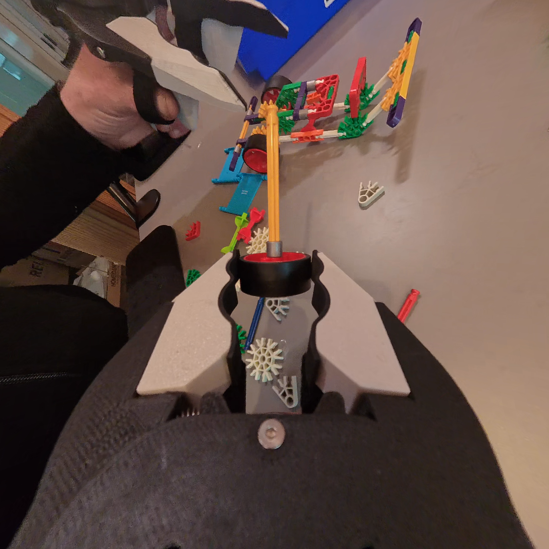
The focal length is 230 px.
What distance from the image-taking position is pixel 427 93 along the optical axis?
21.9cm

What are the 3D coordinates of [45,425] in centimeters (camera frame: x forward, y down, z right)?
(20.3, 13.3, -20.2)

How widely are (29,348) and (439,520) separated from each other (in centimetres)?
34.0

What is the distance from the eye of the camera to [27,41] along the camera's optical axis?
303.4 centimetres

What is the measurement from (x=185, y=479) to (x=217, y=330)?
40 millimetres

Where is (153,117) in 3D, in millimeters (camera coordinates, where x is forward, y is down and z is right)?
(195, -134, -103)

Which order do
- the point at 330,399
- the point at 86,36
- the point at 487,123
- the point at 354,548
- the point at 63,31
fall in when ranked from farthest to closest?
the point at 63,31
the point at 487,123
the point at 86,36
the point at 330,399
the point at 354,548

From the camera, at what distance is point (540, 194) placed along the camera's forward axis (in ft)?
0.51

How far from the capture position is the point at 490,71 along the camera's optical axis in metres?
0.20

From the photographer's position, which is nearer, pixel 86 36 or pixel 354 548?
pixel 354 548

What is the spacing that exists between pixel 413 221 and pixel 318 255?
11.8 centimetres

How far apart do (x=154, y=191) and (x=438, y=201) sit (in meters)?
0.44

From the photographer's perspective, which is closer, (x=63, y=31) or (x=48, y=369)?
(x=48, y=369)

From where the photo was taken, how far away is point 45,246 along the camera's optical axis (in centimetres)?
242.8

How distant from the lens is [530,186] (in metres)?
0.16

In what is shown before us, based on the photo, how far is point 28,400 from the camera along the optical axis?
204mm

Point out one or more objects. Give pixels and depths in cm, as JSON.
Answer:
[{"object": "grey bench", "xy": [445, 237], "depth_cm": 17.5}, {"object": "red rod", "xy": [408, 304], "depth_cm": 16.8}, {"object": "grey connector", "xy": [369, 193], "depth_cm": 21.5}, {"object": "blue rod", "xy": [254, 320], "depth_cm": 22.9}, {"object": "wheel", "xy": [274, 276], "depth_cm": 11.8}, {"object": "yellow rod", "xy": [272, 178], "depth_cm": 12.5}]

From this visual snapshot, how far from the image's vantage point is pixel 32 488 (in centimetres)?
17.7
